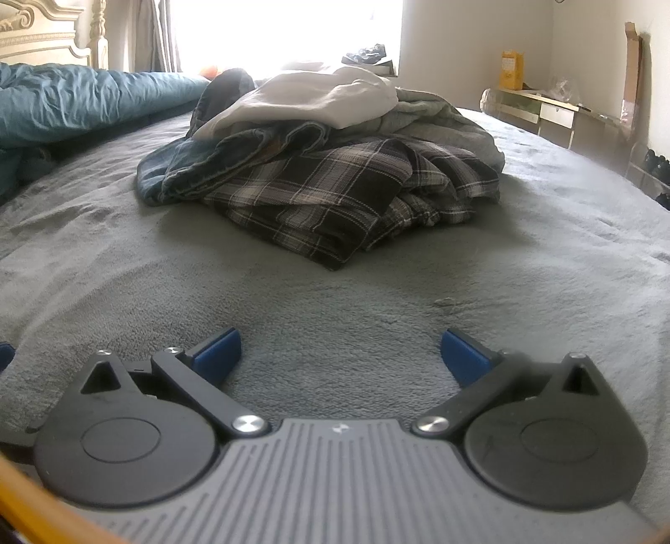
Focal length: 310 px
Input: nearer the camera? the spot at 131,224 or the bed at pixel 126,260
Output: The bed at pixel 126,260
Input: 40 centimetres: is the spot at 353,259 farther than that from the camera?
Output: No
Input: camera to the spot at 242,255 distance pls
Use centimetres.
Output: Approximately 19.0 centimetres
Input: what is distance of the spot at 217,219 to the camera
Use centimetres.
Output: Approximately 23.5 centimetres
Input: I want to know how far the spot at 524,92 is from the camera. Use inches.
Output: Approximately 56.8 inches
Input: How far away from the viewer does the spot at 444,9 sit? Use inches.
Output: Approximately 56.8 inches
